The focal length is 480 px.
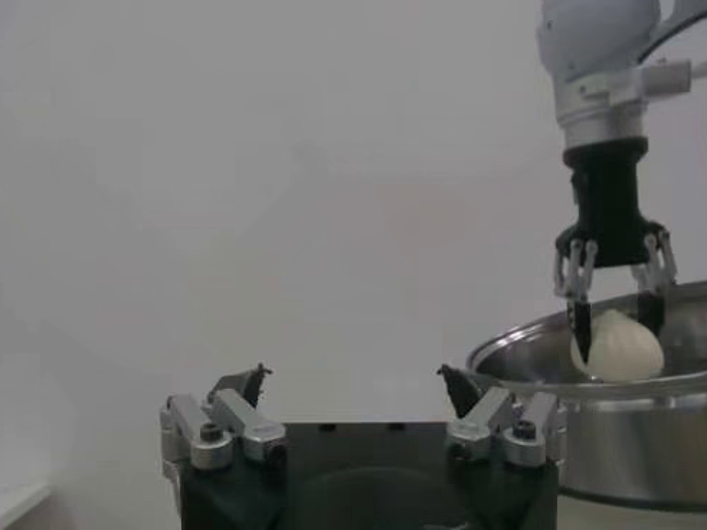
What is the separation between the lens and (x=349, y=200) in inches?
27.75

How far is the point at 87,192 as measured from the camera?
26.64 inches

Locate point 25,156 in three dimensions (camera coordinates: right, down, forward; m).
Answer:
(-0.483, -0.160, 0.670)

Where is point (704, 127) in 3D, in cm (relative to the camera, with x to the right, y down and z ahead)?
(54.0, -21.1, 76.0)

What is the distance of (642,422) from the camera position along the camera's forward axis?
0.268 metres

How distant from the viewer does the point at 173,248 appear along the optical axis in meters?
0.685

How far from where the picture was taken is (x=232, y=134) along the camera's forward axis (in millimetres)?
693

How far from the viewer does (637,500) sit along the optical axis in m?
0.272

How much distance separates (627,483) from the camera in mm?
275

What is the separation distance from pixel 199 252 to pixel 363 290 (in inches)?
9.76

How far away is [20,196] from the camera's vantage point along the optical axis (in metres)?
0.670

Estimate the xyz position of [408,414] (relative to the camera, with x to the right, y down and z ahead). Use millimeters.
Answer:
(80, 221, 705)

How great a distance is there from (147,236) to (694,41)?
88.3 cm

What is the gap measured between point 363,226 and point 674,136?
50.0 cm

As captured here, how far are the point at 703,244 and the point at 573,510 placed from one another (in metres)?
0.629

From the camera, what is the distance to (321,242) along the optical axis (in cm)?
70.1

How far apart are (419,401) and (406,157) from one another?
1.184 ft

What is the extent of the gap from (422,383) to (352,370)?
0.350 ft
